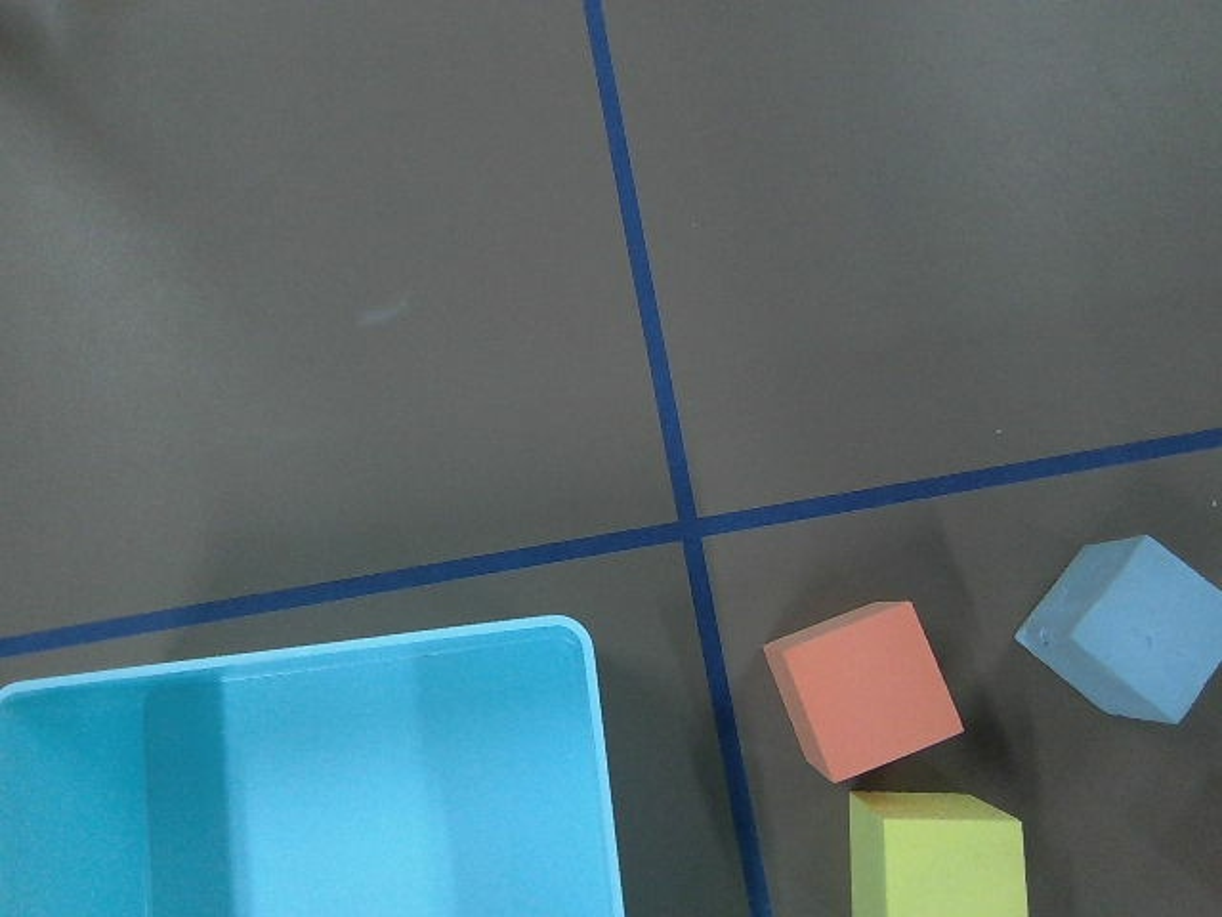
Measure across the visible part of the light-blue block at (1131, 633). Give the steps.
True size ~ 7.8 cm
Edges: (1085, 694), (1185, 564)
Size in pixels = sqrt((1185 - 1085)**2 + (694 - 564)**2) = 164 px
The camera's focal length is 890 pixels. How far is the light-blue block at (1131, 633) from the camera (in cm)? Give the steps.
Distance = focal length * true size / size in pixels = 890 * 7.8 / 164 = 42.3 cm
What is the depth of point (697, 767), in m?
0.439
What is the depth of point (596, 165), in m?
0.489
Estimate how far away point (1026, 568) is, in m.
0.455
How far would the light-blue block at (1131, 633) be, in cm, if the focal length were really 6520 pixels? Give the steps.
Distance = focal length * true size / size in pixels = 6520 * 7.8 / 164 = 310.1 cm
